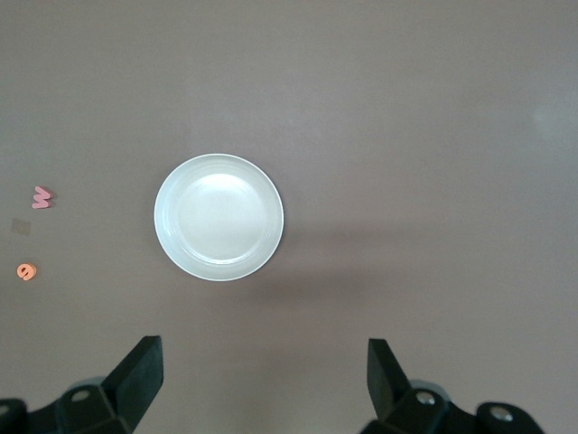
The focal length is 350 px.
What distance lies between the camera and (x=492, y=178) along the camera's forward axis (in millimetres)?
561

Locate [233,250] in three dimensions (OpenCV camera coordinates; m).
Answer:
(-0.094, 0.051, 0.567)

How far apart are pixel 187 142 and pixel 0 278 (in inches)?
15.18

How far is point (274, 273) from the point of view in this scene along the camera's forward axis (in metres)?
0.575

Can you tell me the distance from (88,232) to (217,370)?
1.022 feet

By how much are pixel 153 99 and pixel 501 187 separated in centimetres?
57.1

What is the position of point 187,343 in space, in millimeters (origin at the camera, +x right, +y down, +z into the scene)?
(-175, 210, 588)

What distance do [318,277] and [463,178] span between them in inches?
11.17

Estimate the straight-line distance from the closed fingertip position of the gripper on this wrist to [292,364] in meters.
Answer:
0.469

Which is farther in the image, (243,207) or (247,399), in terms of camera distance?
(247,399)

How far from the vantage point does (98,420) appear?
0.096 m

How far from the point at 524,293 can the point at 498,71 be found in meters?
0.365

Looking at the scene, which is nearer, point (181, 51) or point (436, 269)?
point (181, 51)

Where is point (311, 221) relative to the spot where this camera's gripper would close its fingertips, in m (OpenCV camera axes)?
(0.043, -0.055, 0.402)

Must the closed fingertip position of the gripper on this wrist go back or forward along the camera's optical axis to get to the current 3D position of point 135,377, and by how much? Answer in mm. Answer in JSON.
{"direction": "back", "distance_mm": 40}

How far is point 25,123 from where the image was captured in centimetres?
53.8

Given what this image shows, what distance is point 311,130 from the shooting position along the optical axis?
54.7 centimetres

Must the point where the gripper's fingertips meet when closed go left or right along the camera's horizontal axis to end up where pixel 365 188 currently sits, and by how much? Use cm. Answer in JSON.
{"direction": "right", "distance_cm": 12.9}

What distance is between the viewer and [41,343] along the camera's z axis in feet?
1.921

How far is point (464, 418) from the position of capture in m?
0.102

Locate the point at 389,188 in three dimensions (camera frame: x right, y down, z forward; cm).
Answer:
(15.8, -4.8, 56.0)

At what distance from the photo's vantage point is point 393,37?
0.531 metres

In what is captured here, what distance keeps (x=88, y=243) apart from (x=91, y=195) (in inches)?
3.11

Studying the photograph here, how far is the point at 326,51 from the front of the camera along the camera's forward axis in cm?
53.2
